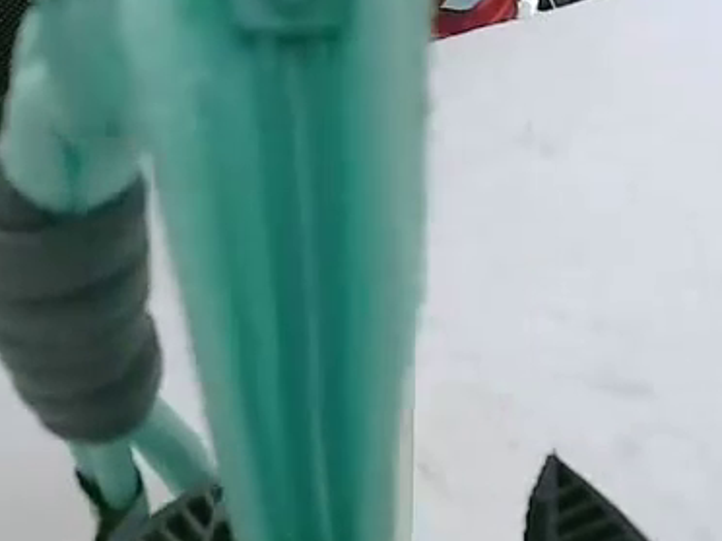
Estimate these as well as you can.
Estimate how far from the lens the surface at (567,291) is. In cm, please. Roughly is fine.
Close to 33 cm.
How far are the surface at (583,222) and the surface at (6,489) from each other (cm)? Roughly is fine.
My estimate is 24 cm.
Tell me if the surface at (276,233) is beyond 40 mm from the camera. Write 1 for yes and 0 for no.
1
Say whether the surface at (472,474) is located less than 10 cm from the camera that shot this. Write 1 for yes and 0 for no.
0
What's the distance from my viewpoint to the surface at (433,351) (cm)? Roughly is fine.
It's roughly 31 cm from the lens.
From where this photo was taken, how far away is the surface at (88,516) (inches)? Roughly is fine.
I'd say 11 in.
